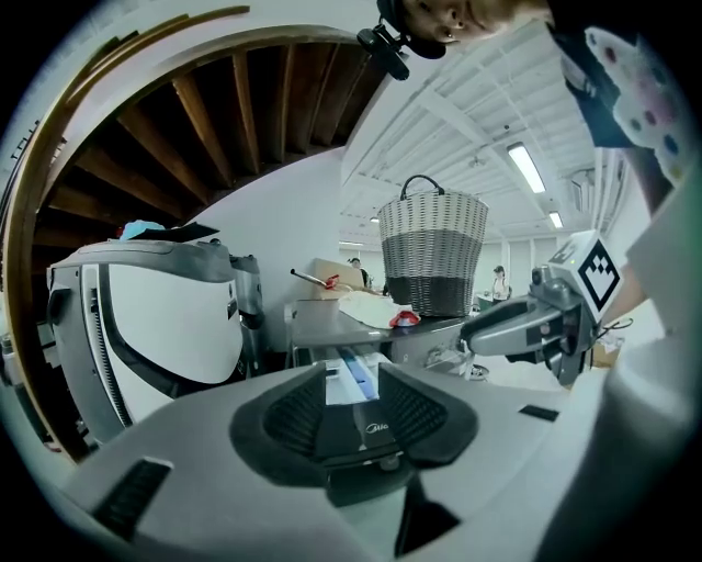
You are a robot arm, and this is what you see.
Query: Camera distance of point x=286, y=261? A rough figure will do.
Result: 163 cm
Query: What depth does the camera see point x=320, y=184 at? A rough figure will do.
Result: 169 cm
Query: What distance is point x=241, y=247 from the camera at? A rough figure will do.
Result: 143 cm
Query: Which sits in front relative to the camera, point x=459, y=270 or point x=376, y=173?
Result: Point x=459, y=270
Query: Where along the depth axis is point x=441, y=385, counting from the camera? A rough figure will do.
Result: 7 cm
Query: Work out how far point x=482, y=202 is from the camera's viewpoint. A rough figure will do.
Result: 45 cm
Query: How far do you reckon point x=376, y=173 is from point x=441, y=385? A rough figure will do.
Result: 306 cm
Query: Estimate the distance that separates point x=286, y=261 and point x=241, y=247. A rough figure will do.
Result: 47 cm
